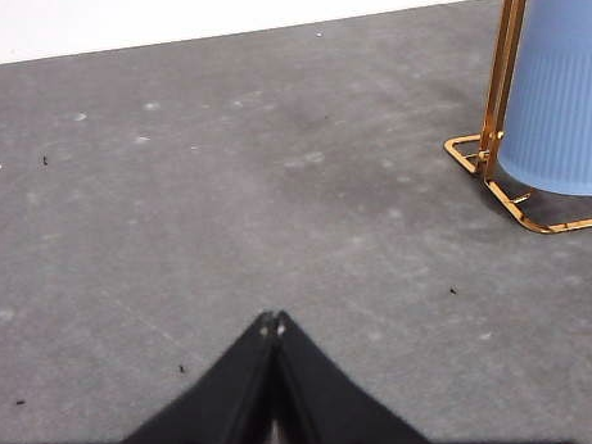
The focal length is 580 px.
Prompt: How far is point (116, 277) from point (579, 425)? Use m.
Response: Straight line: 0.246 m.

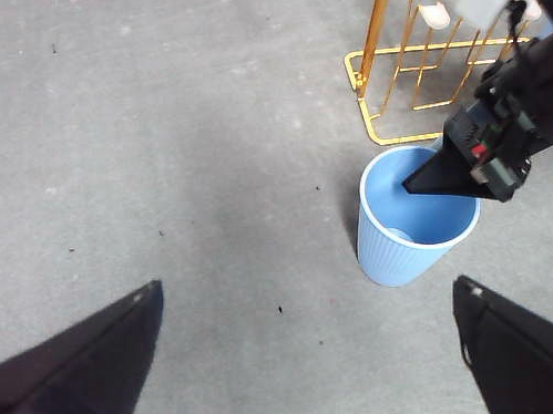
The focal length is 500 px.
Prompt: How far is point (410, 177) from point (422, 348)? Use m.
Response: Straight line: 0.140 m.

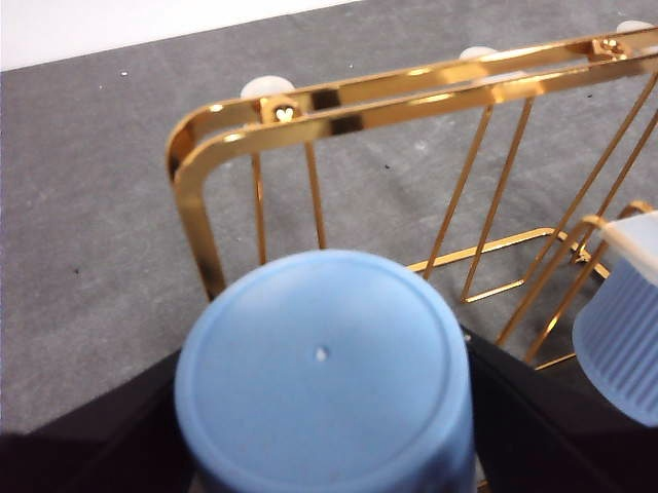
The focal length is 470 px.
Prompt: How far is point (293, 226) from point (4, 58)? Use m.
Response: Straight line: 0.337 m.

